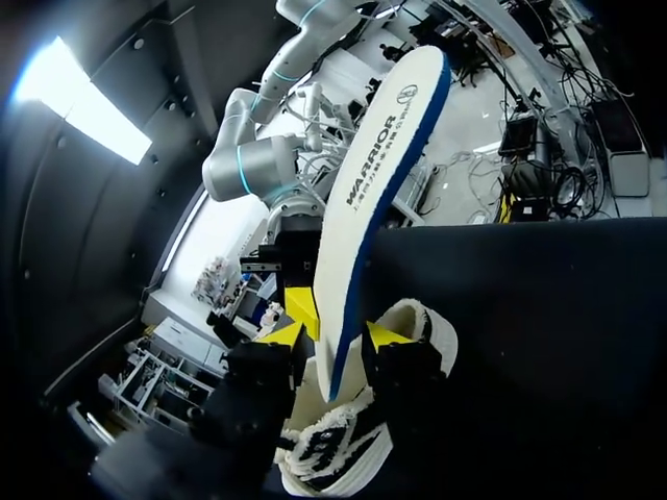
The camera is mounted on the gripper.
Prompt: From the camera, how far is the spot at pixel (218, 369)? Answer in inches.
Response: 121.2

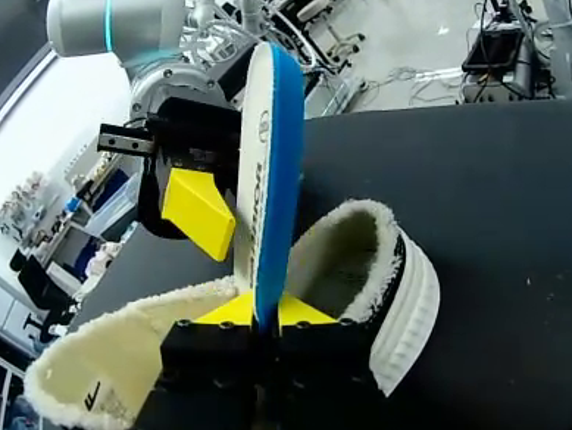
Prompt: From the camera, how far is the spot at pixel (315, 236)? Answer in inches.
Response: 6.6

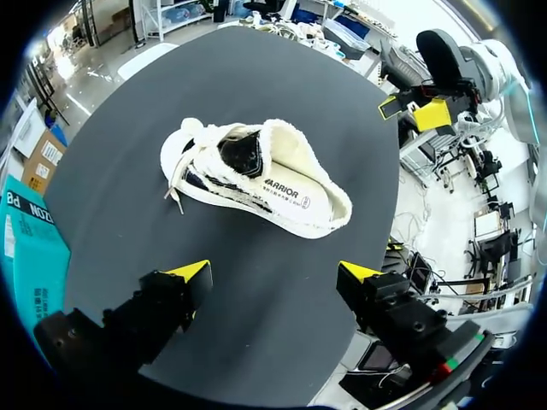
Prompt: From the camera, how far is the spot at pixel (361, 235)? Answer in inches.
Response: 10.4

